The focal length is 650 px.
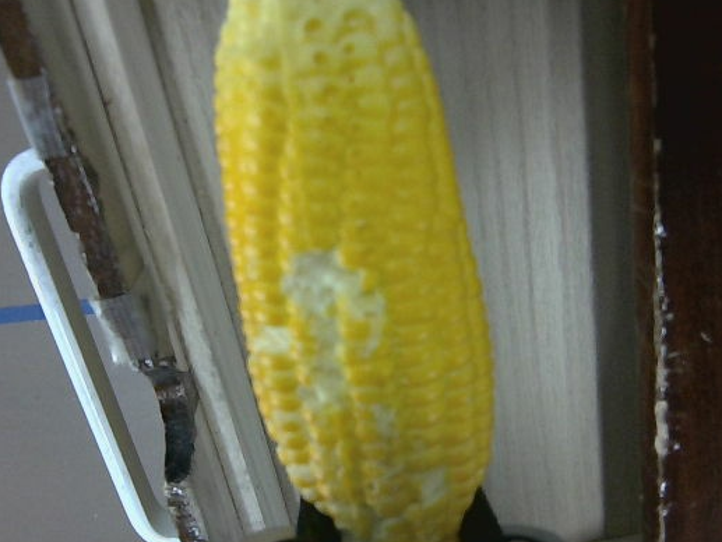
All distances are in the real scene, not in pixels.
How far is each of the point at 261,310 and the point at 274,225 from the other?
0.053 feet

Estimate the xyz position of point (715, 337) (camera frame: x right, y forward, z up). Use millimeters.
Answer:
(96, 179, -18)

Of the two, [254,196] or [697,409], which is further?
[697,409]

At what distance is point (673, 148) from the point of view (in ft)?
0.541

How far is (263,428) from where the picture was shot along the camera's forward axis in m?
0.229

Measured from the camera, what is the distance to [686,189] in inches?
6.58

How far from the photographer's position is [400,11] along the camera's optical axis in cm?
10.7

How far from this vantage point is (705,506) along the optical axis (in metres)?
0.199

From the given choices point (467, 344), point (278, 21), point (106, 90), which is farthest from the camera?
point (106, 90)

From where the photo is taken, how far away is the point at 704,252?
171 millimetres

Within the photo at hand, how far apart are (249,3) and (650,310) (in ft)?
0.449

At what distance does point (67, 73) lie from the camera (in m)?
0.163

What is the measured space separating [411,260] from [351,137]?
0.023 metres

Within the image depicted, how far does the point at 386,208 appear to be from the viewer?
109mm

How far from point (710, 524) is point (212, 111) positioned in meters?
0.194

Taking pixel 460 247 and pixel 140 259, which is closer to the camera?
pixel 460 247

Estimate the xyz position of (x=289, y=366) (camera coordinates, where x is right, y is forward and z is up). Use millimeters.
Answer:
(-13, 116, -17)

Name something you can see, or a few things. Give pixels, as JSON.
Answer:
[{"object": "whitish handle", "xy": [73, 347]}]
